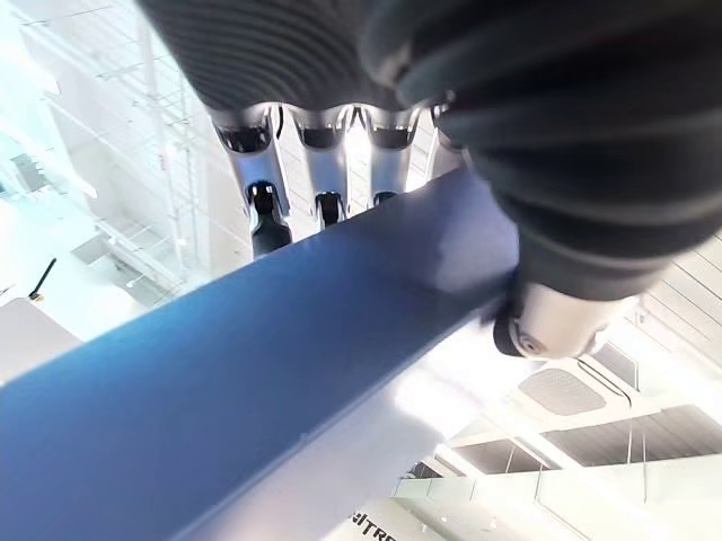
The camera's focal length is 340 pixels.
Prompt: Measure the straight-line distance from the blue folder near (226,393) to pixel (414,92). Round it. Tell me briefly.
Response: Straight line: 7 cm.

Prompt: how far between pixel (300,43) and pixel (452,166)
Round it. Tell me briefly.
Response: Close to 7 cm.

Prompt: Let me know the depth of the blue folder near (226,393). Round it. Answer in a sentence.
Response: Its depth is about 8 cm.

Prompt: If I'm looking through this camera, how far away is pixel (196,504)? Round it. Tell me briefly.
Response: About 7 cm from the camera.

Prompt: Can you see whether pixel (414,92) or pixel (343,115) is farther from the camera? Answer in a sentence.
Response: My answer is pixel (343,115).

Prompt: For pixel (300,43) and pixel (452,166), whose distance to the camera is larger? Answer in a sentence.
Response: Pixel (452,166) sits farther back.

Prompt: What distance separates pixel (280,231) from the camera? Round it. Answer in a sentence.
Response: I'd estimate 13 cm.

